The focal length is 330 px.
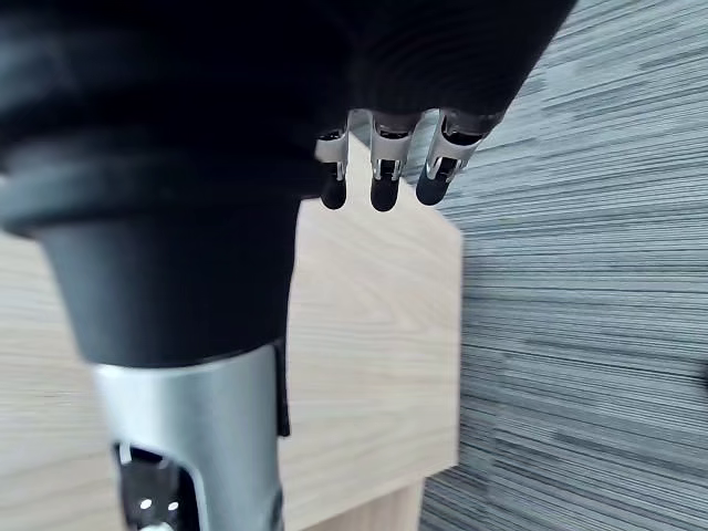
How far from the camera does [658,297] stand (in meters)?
0.48

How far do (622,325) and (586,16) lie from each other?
0.61 m

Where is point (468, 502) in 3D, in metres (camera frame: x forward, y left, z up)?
(0.581, -0.216, -0.391)

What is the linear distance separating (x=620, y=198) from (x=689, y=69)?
234mm

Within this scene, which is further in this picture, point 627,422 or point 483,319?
point 483,319

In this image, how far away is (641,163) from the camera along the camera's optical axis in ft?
1.75

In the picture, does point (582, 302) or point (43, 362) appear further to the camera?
point (582, 302)

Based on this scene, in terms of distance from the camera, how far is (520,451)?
551mm

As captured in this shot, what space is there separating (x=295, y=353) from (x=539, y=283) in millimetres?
471

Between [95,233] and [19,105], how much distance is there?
18 millimetres

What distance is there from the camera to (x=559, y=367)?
0.55 meters

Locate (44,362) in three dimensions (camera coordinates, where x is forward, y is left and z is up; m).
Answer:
(0.211, 0.193, -0.053)

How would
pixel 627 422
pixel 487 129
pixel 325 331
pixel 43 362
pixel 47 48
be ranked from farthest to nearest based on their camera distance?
1. pixel 627 422
2. pixel 325 331
3. pixel 43 362
4. pixel 487 129
5. pixel 47 48

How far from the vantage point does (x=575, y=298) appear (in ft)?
1.81

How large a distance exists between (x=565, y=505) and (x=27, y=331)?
679mm

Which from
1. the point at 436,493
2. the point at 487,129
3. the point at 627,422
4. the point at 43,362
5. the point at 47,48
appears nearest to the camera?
the point at 47,48

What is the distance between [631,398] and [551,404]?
0.10 m

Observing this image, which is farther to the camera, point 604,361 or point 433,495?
point 433,495

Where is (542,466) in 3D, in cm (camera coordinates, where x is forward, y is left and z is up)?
(52.7, -31.4, -29.7)

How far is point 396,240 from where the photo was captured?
495mm

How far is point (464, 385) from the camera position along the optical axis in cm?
63.6

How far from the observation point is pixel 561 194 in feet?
1.98

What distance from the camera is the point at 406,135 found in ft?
0.45
